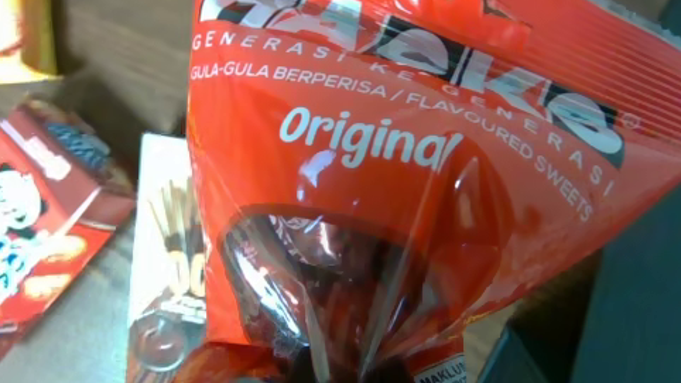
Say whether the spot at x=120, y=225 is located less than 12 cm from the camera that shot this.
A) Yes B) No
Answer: B)
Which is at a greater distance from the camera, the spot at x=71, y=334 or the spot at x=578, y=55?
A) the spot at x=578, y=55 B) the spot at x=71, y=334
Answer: B)
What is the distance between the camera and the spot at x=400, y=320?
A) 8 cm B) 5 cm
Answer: A)
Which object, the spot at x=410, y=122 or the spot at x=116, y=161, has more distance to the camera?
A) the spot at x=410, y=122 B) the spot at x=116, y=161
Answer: B)
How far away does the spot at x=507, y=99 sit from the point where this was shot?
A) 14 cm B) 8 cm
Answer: B)
